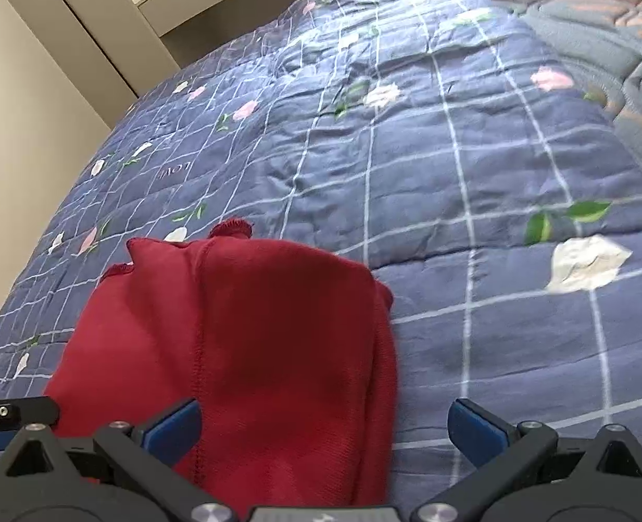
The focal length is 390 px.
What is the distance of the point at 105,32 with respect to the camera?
1327 mm

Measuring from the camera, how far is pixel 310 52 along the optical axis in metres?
0.578

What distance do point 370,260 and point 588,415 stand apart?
0.510 ft

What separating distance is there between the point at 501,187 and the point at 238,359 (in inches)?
7.55

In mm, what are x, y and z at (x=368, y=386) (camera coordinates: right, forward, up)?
(22, 168, -56)

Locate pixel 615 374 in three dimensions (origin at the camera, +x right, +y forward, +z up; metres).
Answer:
(0.132, 0.130, -0.046)

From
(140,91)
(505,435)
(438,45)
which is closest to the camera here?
(505,435)

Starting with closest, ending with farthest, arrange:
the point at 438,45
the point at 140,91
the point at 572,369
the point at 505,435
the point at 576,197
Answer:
the point at 505,435 → the point at 572,369 → the point at 576,197 → the point at 438,45 → the point at 140,91

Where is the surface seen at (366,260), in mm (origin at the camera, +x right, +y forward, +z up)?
(28, 243, 0)

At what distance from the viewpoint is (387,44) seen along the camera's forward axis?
462mm

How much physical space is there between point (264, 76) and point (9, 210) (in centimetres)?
128.9

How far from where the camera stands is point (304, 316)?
167 millimetres

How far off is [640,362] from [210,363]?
20.1 centimetres

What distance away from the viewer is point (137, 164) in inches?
24.04

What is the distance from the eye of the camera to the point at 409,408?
6.65 inches

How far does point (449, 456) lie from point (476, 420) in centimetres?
6.0

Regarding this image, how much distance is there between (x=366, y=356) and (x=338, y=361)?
0.044 feet

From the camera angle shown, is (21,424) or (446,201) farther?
(446,201)

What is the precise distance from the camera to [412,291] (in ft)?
0.694

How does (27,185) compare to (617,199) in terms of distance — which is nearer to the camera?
(617,199)

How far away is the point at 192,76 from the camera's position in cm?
89.6

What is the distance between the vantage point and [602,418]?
0.402ft

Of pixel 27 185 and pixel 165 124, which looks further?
pixel 27 185
